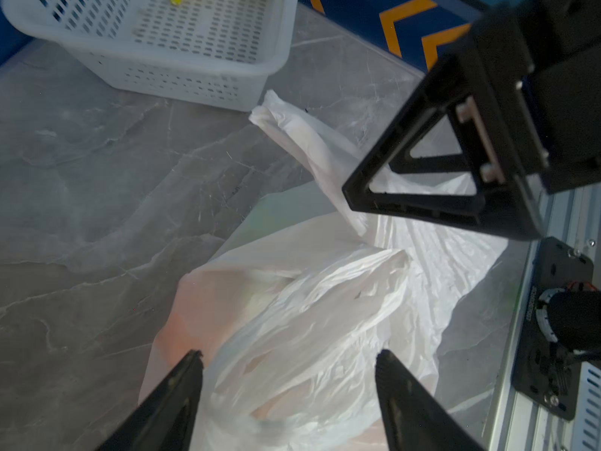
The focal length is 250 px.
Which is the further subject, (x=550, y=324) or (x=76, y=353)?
(x=550, y=324)

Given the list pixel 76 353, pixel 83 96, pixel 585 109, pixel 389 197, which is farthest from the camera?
pixel 83 96

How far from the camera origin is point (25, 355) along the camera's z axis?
0.24 m

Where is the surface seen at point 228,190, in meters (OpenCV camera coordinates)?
(-0.091, -0.041, 0.312)

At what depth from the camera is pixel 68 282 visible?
258 millimetres

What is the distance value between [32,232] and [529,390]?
0.58 m

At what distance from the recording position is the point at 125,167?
29.9 centimetres

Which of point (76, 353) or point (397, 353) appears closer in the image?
point (397, 353)

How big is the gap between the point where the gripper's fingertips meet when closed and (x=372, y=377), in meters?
0.07

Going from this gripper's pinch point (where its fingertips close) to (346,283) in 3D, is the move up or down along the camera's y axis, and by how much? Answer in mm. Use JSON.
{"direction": "up", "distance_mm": 19}

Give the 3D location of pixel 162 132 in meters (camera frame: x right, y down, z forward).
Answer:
(-0.179, -0.113, 0.318)

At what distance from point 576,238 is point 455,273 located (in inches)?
14.68

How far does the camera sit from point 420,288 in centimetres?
15.0

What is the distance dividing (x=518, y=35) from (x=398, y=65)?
1.329 ft

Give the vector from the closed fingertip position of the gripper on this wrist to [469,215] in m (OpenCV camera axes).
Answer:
(0.071, -0.053, 0.007)

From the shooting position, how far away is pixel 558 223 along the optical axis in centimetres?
38.0

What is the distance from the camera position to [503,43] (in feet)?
0.24

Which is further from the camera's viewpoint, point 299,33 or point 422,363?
point 299,33

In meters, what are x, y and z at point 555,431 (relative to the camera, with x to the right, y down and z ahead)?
(0.290, 0.219, 0.305)

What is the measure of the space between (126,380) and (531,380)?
17.61 inches

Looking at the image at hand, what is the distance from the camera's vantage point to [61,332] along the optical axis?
9.70 inches

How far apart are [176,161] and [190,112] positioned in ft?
0.23

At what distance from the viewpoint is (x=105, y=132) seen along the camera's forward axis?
12.04 inches

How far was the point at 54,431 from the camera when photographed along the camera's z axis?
22.7cm

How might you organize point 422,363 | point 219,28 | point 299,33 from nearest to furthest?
1. point 422,363
2. point 219,28
3. point 299,33

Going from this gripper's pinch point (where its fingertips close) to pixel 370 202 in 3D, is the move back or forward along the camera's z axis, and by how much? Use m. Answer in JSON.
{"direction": "forward", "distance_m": 0.041}

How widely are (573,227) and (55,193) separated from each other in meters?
0.68
